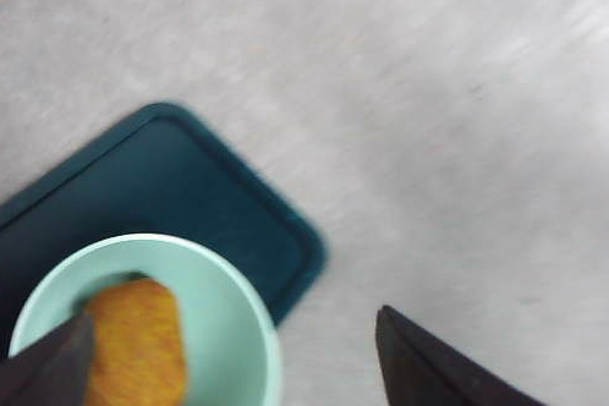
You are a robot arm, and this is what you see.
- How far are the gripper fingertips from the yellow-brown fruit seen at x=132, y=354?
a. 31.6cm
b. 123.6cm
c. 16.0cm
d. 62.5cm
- c
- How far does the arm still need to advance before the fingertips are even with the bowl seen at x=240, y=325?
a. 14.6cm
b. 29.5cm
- a
